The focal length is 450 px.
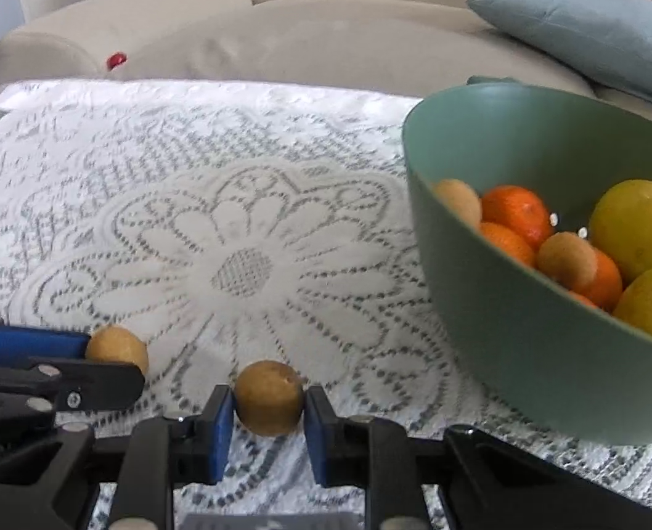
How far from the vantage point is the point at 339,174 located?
0.307 meters

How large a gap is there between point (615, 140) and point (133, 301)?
0.280 metres

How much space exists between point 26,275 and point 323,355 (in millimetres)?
183

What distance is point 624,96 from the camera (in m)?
0.513

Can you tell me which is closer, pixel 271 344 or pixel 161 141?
pixel 271 344

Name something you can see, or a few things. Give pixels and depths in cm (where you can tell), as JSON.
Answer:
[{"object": "green bowl", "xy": [553, 366], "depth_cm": 11.7}, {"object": "white lace cloth", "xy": [185, 217]}]

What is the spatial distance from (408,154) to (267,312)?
0.327 feet

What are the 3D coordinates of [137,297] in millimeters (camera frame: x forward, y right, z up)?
(219, -94, -16)

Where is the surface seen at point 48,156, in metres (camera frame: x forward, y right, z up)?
(0.359, -0.249, 0.103)

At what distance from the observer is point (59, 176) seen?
12.83 inches

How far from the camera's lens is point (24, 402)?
0.092 meters

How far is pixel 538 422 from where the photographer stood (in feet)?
0.494

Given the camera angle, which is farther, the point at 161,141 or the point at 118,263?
the point at 161,141

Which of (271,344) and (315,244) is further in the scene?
(315,244)

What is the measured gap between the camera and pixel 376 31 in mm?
603

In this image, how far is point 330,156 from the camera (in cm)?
32.8

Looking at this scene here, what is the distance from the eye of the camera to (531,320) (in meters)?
0.113

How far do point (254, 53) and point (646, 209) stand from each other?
518 millimetres
